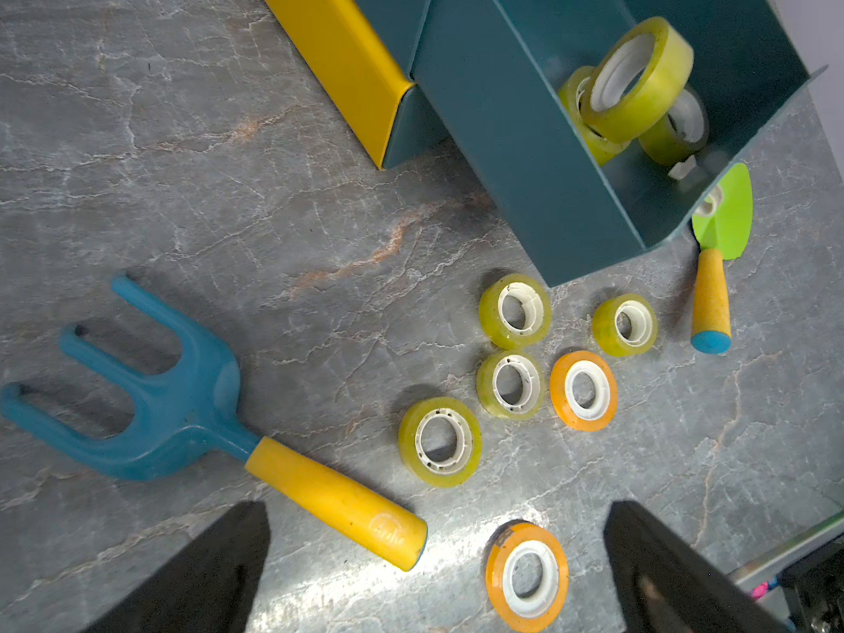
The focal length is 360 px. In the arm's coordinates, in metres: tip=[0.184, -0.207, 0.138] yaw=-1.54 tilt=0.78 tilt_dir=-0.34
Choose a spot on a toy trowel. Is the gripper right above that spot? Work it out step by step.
Toy trowel: at (722, 217)
Where the gripper would land: (357, 462)
Gap right in the image ≈ 0.339 m
Gap up in the image ≈ 0.197 m
Image right, in the arm's axes = (cos(yaw), sin(yaw)) = (cos(-1.54), sin(-1.54)) = (0.031, -1.000)
Image up, in the arm's axes = (-sin(yaw), cos(yaw)) = (1.000, 0.031)
Move = gap right × image right + gap up × image up = 0.339 × (0.031, -1.000) + 0.197 × (1.000, 0.031) = (0.208, -0.333) m
Goal = tip + move = (0.184, -0.207) + (0.208, -0.333) = (0.392, -0.540) m
Length of the move = √(0.208² + (-0.333)²) = 0.393 m
Lined up (within 0.02 m)? 0.393 ≥ 0.02, so no
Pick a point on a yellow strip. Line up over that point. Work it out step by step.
Yellow strip: at (341, 47)
Where the gripper would land: (357, 462)
Gap right in the image ≈ -0.027 m
Gap up in the image ≈ 0.210 m
Image right, in the arm's axes = (cos(yaw), sin(yaw)) = (cos(-1.54), sin(-1.54)) = (0.031, -1.000)
Image up, in the arm's axes = (-sin(yaw), cos(yaw)) = (1.000, 0.031)
Move = gap right × image right + gap up × image up = -0.027 × (0.031, -1.000) + 0.210 × (1.000, 0.031) = (0.209, 0.034) m
Goal = tip + move = (0.184, -0.207) + (0.209, 0.034) = (0.393, -0.173) m
Length of the move = √(0.209² + 0.034²) = 0.212 m
Lined up already (within 0.02 m)? 0.212 ≥ 0.02, so no
